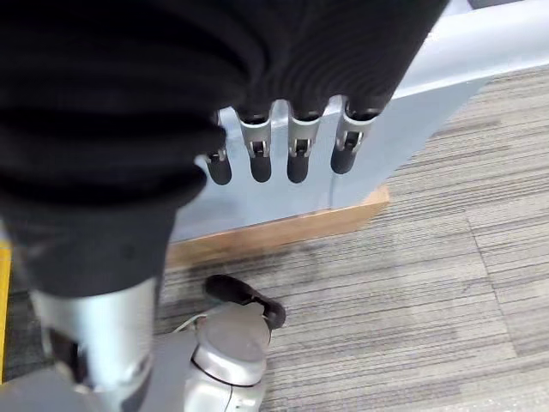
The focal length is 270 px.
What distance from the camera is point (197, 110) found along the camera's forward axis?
0.061 metres

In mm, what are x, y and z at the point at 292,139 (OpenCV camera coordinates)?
(17, -44, 148)

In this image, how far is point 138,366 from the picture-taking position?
10.3 centimetres

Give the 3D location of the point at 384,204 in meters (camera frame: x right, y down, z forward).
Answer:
(0.206, -0.025, 0.453)

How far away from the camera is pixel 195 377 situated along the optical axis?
257mm

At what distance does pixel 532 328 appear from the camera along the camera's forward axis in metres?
0.548

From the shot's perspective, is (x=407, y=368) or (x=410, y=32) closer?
(x=410, y=32)

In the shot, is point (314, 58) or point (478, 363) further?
point (478, 363)

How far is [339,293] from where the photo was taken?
0.598 metres

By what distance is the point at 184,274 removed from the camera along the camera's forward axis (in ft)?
2.064

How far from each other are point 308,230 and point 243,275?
191 mm

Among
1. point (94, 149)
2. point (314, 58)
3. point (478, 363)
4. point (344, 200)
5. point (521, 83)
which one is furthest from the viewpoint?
point (521, 83)

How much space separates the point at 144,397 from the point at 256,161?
147 mm

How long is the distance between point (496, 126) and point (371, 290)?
0.501 meters

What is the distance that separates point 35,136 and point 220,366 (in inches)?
10.52

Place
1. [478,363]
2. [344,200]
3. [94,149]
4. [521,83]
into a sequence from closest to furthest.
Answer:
[94,149] < [344,200] < [478,363] < [521,83]

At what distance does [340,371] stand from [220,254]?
350mm

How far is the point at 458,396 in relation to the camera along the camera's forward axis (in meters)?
0.535

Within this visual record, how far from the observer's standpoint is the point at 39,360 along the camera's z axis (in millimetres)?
578

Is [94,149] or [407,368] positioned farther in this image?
[407,368]

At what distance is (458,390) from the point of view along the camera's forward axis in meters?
0.538

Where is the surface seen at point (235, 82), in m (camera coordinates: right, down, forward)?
(-0.006, -0.031, 0.061)

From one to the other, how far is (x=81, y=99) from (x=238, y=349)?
281 mm
